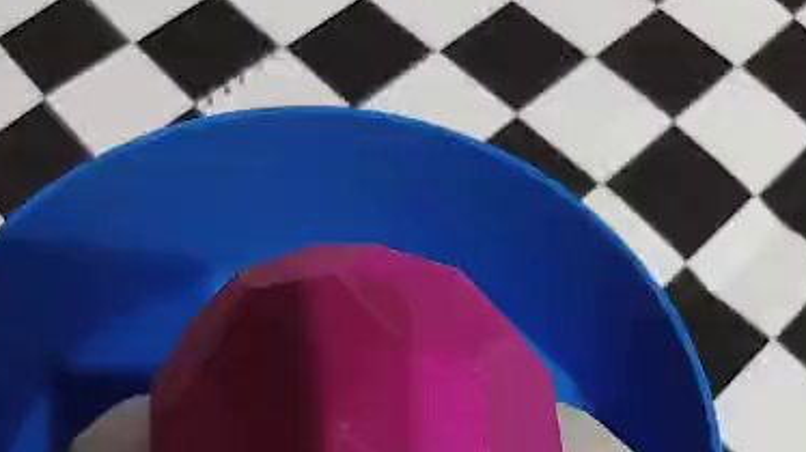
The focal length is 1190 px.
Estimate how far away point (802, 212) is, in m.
0.197
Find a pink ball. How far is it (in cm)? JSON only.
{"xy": [358, 450], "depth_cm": 9.0}
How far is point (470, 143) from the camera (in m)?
0.152
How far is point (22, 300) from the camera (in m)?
0.156
